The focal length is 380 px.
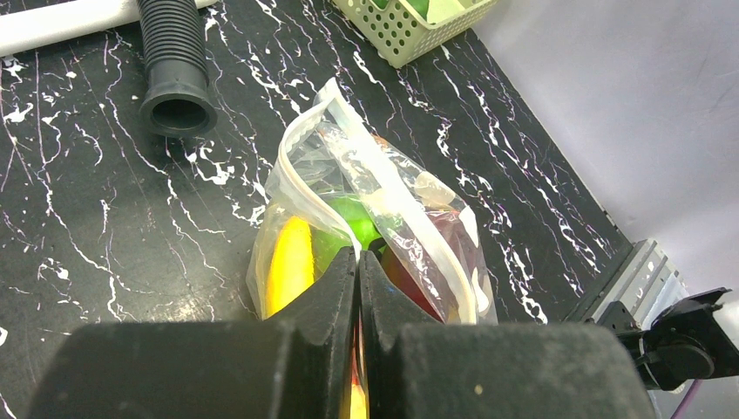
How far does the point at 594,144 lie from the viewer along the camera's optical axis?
2.083 feet

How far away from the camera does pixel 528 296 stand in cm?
45.4

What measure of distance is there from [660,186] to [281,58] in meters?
0.610

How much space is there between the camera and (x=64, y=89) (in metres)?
0.308

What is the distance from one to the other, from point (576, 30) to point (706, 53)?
0.170 meters

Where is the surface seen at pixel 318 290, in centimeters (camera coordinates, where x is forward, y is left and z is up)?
(9.9, 1.2, -2.0)

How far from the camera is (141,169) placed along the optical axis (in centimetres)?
31.0

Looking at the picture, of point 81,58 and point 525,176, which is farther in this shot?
point 525,176

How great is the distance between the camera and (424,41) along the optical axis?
0.487 metres

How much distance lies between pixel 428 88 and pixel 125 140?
0.383m

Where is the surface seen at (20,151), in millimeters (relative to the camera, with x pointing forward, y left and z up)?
(276, 254, 46)

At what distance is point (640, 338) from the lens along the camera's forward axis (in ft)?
1.346

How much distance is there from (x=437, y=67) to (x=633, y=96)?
12.10 inches

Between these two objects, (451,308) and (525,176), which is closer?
(451,308)

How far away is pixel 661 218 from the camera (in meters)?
0.615

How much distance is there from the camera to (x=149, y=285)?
0.278 meters
